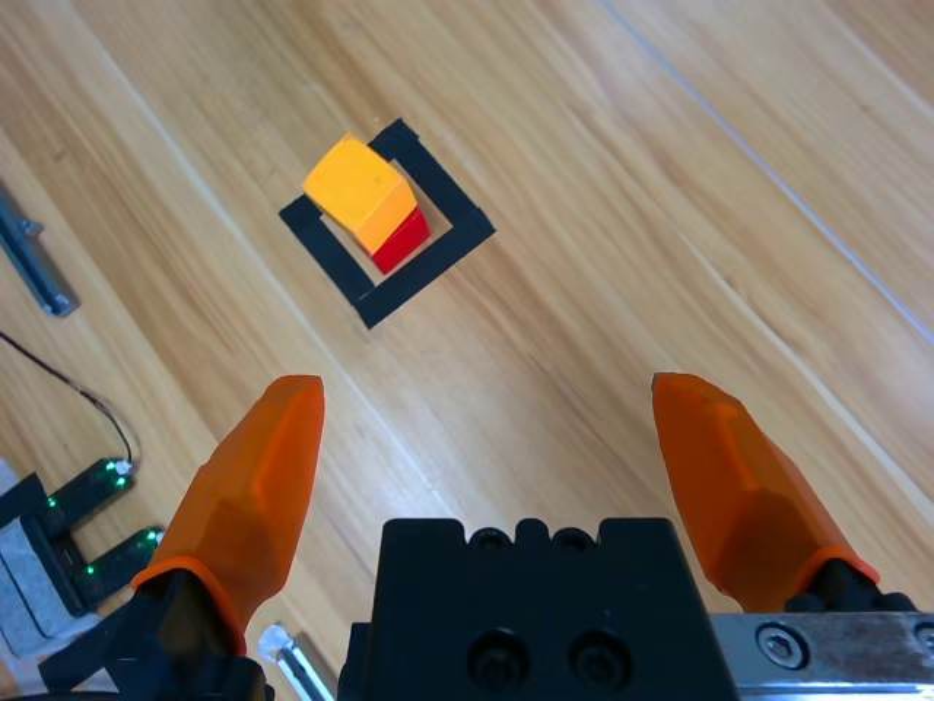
To grasp the yellow cube at (355, 186), the gripper must open about 5.1 centimeters.
The yellow cube at (355, 186) sits 29.0 centimeters from the camera.
